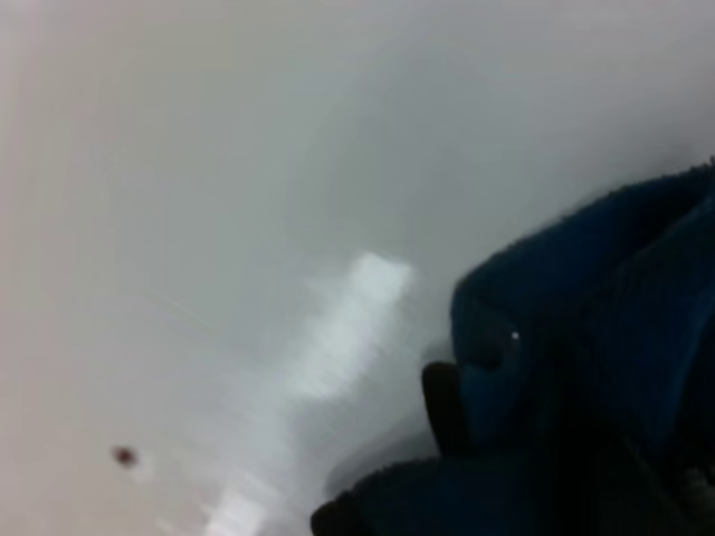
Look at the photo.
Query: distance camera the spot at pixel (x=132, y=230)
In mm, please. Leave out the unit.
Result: 135
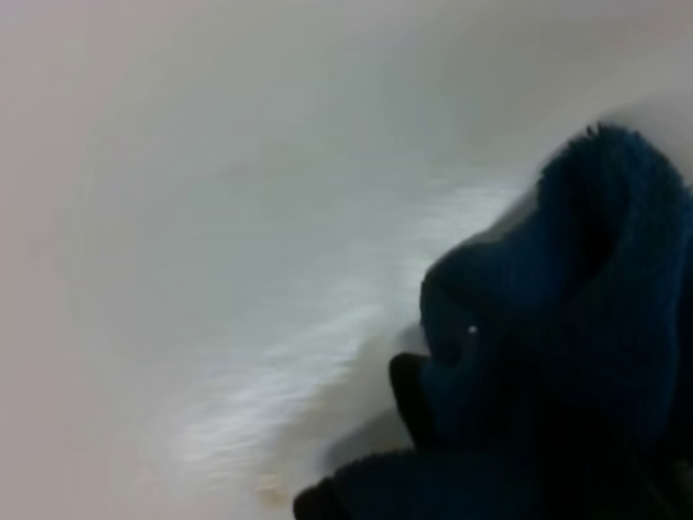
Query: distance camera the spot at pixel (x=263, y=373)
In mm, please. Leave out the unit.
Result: 143
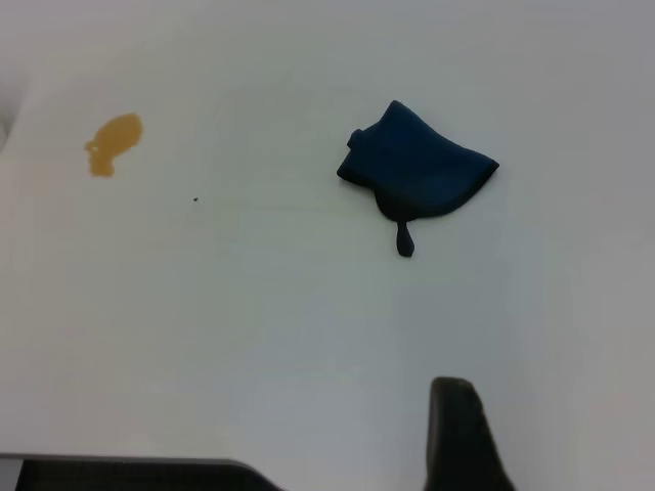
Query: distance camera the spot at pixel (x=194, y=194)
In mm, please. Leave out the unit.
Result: 601
